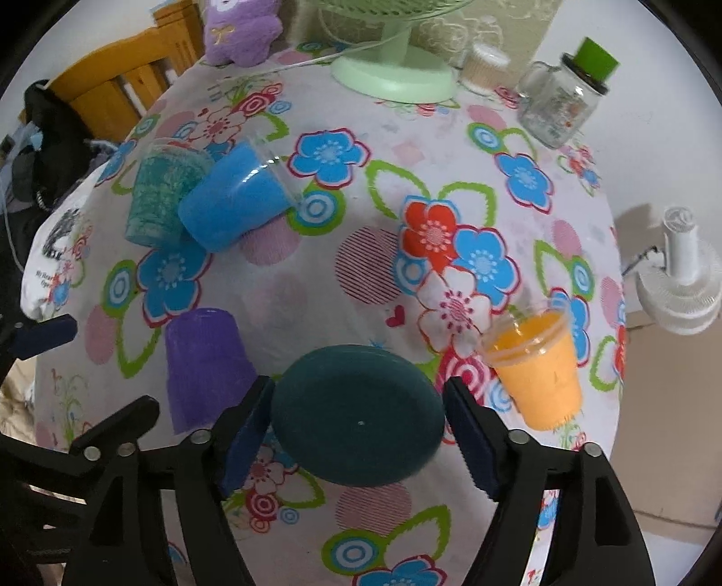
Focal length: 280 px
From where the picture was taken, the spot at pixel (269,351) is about 193mm away.
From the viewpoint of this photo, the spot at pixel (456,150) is 250mm away.
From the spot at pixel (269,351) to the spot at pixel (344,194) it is 143mm.
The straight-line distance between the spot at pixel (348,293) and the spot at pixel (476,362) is 113mm.
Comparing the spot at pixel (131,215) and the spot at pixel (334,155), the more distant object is the spot at pixel (334,155).
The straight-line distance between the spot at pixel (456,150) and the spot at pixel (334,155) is 131mm.
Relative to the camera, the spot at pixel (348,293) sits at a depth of 206mm.
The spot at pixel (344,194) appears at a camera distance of 225mm.
